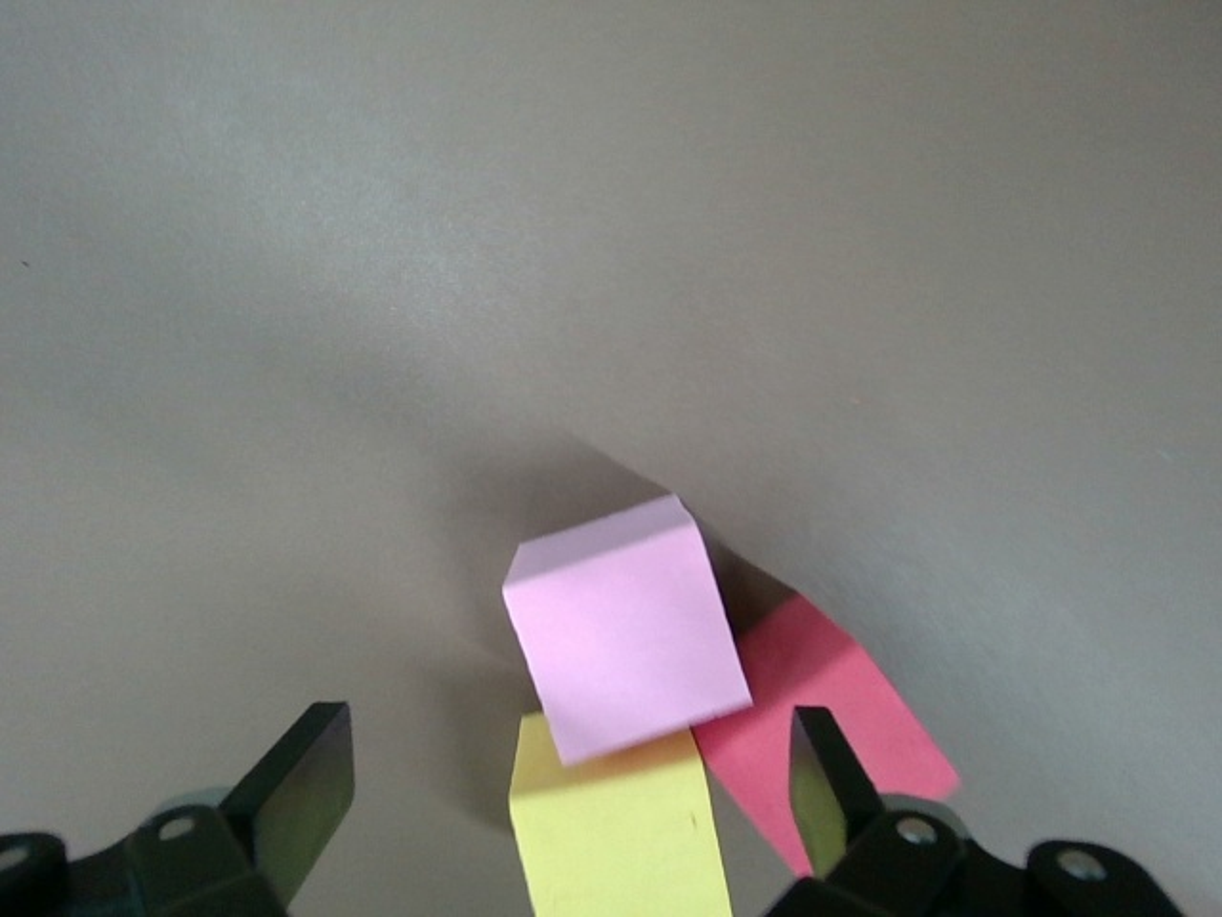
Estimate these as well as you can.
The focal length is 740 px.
Ignore everything else; how wide is the pink block at pixel (617, 616)?
1) 6.1 cm
2) 1.5 cm
3) 3.9 cm
4) 2.4 cm
Answer: 1
How far away from the viewer does the pink block at pixel (617, 616) sit?
1) 16.0 cm
2) 22.4 cm
Answer: 2
